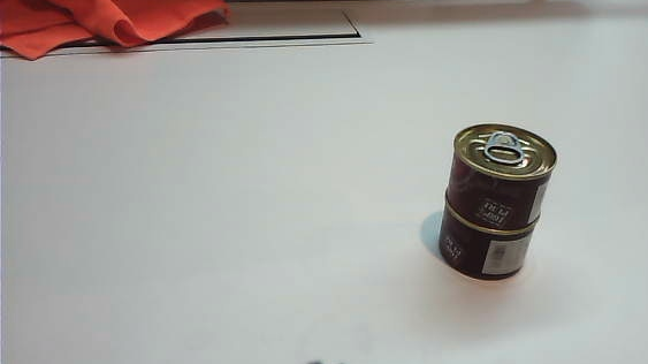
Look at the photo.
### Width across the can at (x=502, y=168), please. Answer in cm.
Best guess: 4.8 centimeters.

